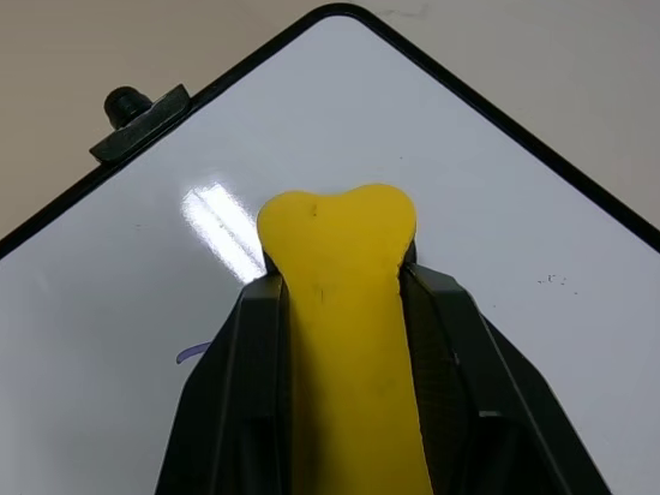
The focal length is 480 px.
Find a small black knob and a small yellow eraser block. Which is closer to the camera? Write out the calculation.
Small black knob: at (126, 103), depth ≈ 13.2 cm
Small yellow eraser block: at (336, 248), depth ≈ 10.0 cm
Comparison: 10.0 < 13.2
Answer: small yellow eraser block
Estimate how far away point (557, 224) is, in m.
0.117
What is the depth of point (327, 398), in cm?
8.8
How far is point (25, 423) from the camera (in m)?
0.112
